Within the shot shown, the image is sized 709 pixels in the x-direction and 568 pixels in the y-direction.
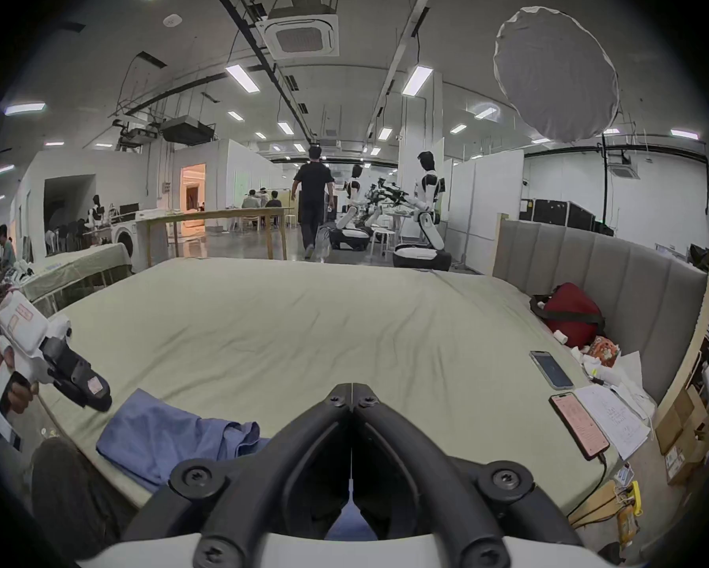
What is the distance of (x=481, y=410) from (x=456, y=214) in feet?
12.468

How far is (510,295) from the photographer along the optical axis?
83.8cm

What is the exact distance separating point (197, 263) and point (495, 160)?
3433 mm

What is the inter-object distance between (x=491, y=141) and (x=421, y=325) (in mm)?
9445

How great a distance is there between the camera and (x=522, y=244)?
0.873 meters

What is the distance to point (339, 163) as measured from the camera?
24.157ft

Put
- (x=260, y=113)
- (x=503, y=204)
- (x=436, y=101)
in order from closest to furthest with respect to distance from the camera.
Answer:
(x=503, y=204) → (x=436, y=101) → (x=260, y=113)

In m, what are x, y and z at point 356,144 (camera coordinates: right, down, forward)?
(0.089, -5.210, 7.371)

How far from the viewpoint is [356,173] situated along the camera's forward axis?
3.666 metres

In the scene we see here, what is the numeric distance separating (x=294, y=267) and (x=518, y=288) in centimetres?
108.9

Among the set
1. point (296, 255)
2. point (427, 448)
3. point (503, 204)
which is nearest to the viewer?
point (427, 448)

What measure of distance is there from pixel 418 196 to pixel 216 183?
6285 millimetres

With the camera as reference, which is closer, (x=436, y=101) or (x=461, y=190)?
(x=461, y=190)

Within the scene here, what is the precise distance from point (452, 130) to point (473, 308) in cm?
834.7

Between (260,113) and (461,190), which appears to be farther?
(260,113)

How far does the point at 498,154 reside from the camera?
7.488ft

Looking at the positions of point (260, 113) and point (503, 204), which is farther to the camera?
point (260, 113)

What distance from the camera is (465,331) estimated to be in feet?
1.778

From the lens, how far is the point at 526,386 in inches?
13.10

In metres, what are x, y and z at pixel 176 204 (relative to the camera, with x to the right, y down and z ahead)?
(-5.942, -2.696, 5.667)

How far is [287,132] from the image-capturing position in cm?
610.7

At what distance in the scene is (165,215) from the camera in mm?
1735

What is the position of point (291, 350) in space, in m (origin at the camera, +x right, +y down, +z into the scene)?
(-0.127, 0.133, 0.427)
